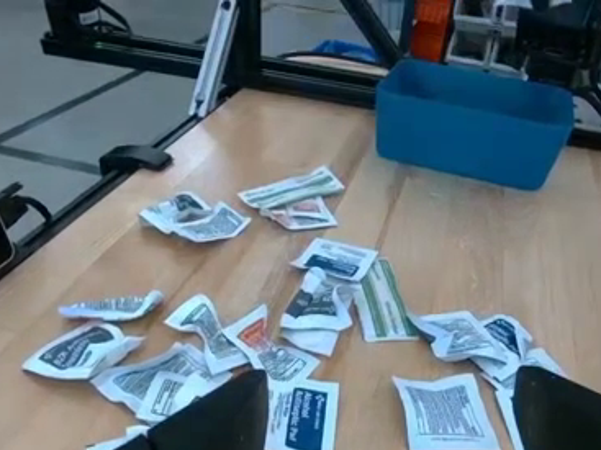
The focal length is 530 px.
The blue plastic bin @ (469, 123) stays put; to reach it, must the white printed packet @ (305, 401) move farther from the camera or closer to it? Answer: farther
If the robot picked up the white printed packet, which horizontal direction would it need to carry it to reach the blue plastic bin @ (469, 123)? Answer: right
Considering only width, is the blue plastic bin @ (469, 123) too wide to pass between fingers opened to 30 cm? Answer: No.
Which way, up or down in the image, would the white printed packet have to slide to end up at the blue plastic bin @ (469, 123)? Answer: up
